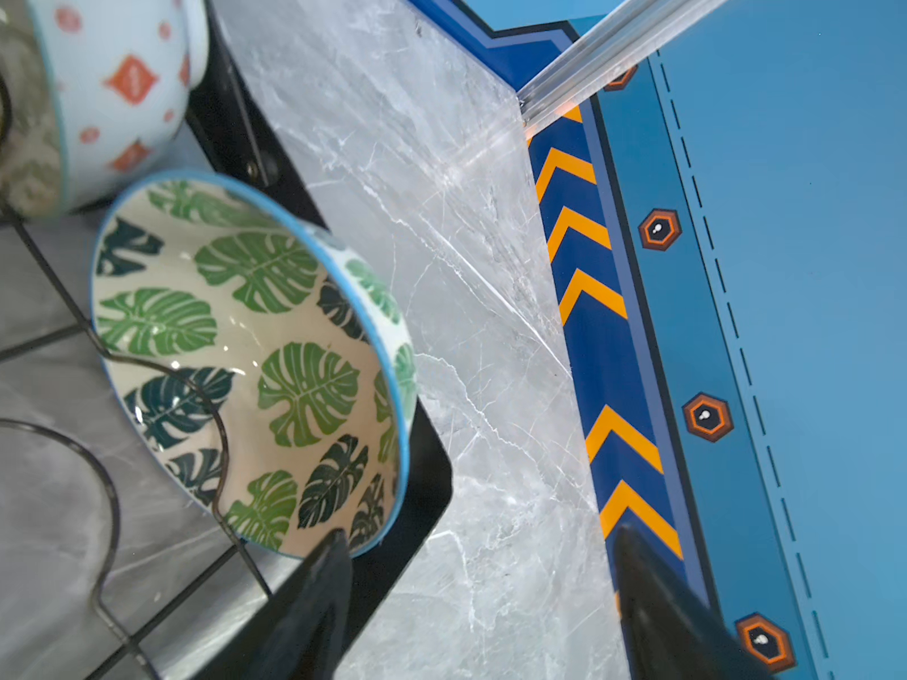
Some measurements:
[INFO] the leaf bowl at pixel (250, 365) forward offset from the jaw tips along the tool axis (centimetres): 8.1
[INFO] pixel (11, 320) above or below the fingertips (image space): above
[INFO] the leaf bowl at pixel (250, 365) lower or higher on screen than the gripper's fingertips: higher
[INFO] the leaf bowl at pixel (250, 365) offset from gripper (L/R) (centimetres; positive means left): +10.4
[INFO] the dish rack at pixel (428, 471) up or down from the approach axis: down
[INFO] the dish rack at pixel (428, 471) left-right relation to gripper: left
